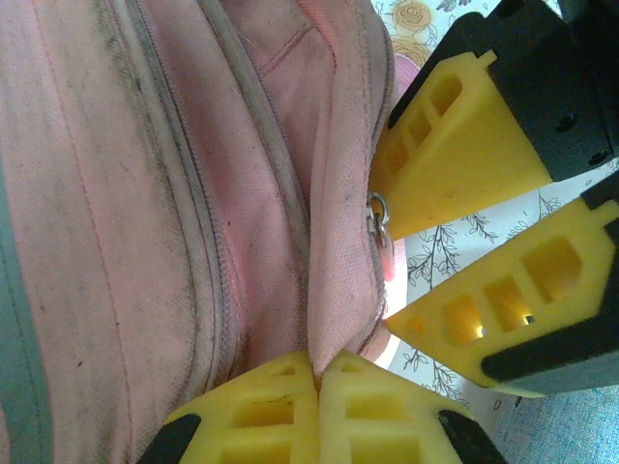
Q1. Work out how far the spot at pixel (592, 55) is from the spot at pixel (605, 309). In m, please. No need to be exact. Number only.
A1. 0.06

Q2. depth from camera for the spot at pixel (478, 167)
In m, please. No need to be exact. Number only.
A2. 0.11

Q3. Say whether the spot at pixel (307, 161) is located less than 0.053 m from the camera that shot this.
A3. no

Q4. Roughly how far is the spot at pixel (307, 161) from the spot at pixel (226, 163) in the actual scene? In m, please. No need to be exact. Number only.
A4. 0.02

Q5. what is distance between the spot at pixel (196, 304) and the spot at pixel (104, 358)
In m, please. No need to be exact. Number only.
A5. 0.02

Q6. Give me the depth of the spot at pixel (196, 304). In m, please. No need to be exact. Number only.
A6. 0.08

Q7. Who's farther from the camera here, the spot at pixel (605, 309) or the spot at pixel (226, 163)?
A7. spot at pixel (226, 163)

